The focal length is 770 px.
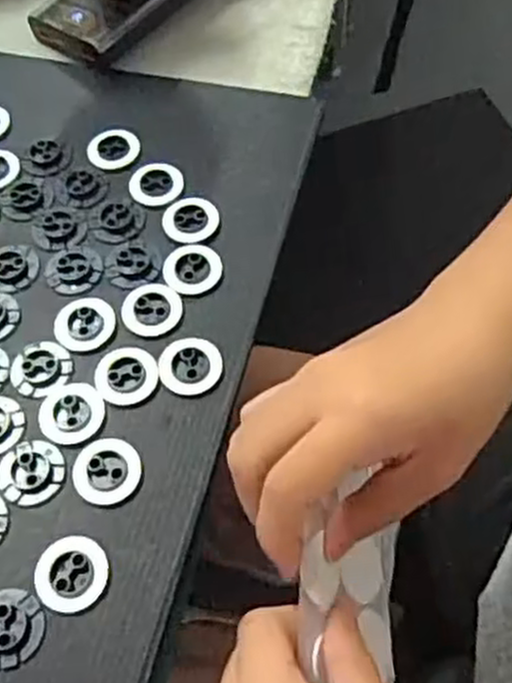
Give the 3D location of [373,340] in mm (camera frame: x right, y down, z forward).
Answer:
(44, -1, 288)

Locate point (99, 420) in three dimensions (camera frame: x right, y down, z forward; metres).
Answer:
(-0.069, 0.035, 0.337)

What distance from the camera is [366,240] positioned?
94.8 centimetres

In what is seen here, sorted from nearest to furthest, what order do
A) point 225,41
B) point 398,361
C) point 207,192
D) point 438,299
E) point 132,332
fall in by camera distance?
point 398,361
point 438,299
point 132,332
point 207,192
point 225,41

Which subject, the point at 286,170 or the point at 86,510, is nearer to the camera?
the point at 86,510

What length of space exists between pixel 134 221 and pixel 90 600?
187mm

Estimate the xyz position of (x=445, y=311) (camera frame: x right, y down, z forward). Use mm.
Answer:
(73, -12, 298)

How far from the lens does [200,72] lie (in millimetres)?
457

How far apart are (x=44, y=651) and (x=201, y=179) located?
0.785ft

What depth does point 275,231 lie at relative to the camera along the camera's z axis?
1.282 feet

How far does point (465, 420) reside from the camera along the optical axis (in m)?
0.28

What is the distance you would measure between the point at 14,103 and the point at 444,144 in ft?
2.31

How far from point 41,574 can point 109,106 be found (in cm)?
26.1

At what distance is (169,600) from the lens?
30.1 centimetres

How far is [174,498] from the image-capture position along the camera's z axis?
1.049 ft

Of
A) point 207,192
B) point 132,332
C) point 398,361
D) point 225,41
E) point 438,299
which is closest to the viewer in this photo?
point 398,361

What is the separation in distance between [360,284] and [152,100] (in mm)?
527

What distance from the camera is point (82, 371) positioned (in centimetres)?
34.8

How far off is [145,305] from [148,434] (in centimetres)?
6.6

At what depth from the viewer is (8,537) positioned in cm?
31.2

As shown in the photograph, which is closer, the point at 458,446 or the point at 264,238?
the point at 458,446

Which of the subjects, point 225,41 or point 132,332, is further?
point 225,41

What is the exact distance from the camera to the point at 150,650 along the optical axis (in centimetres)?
29.2
